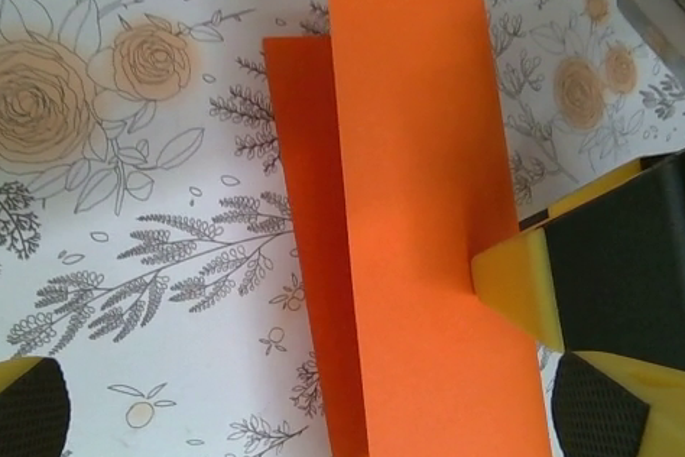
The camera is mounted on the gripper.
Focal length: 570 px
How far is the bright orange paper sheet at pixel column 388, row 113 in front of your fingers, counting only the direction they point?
0.105m
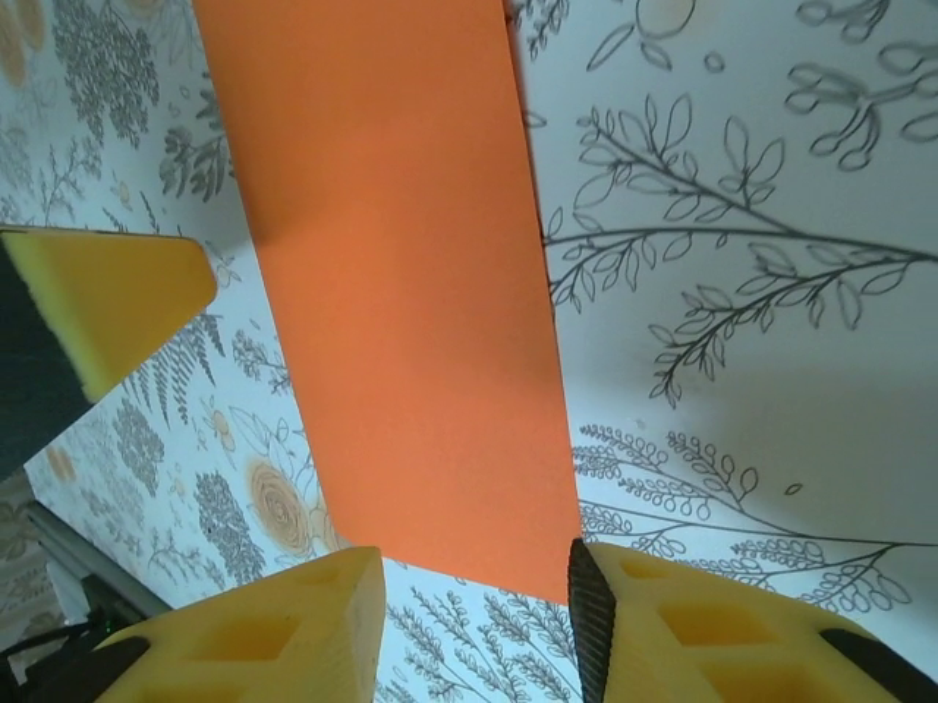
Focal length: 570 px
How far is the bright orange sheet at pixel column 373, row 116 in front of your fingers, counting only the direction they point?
0.068m
